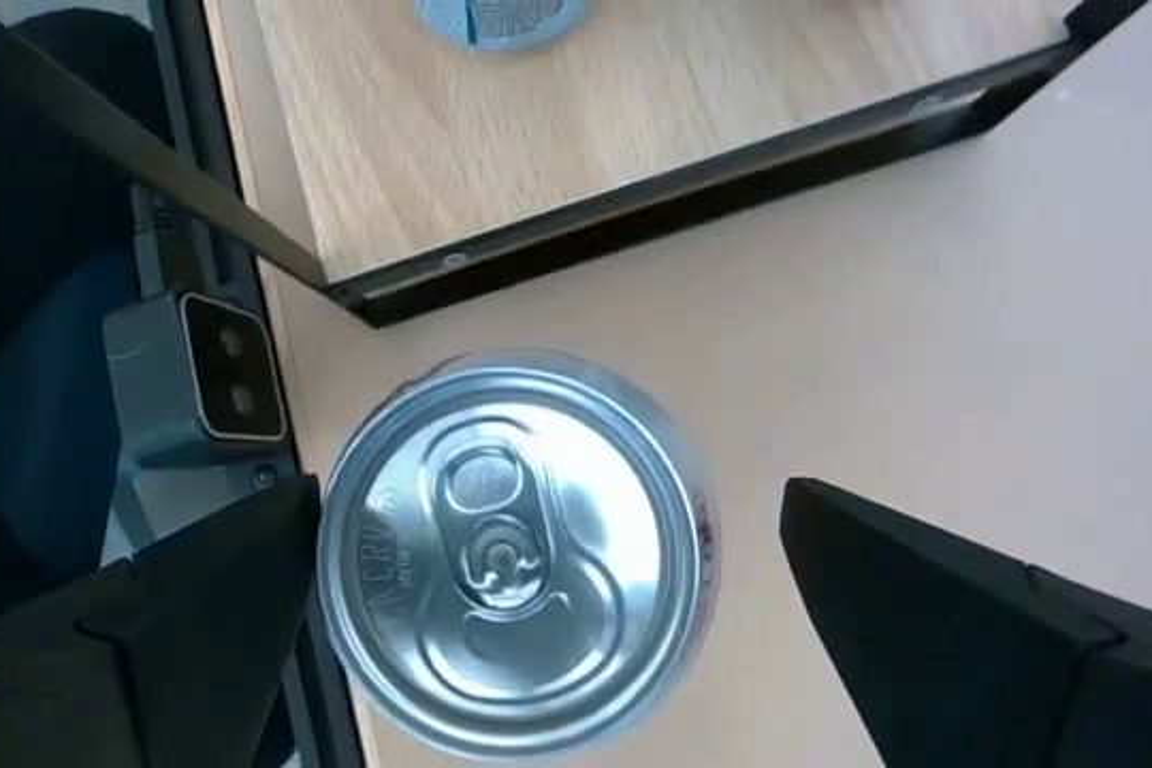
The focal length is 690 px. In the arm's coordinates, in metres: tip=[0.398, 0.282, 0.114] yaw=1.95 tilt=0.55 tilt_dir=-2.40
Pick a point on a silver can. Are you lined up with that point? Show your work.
Silver can: pixel (515, 560)
Where the gripper would land: (554, 509)
Error right in the picture ≈ -0.004 m
Error up in the picture ≈ -0.007 m
Picture right, in the arm's axes = (cos(yaw), sin(yaw)) = (cos(1.95), sin(1.95)) = (-0.370, 0.929)
Picture up, in the arm's axes = (-sin(yaw), cos(yaw)) = (-0.929, -0.370)
Move = error right × picture right + error up × picture up = -0.004 × (-0.370, 0.929) + (-0.007) × (-0.929, -0.370) = (0.008, -0.001) m
New position = tip + move = (0.398, 0.282) + (0.008, -0.001) = (0.406, 0.281) m
Distance to move = √(0.008² + (-0.001)²) = 0.008 m
Lined up (within 0.02 m)? 0.008 < 0.02, so yes
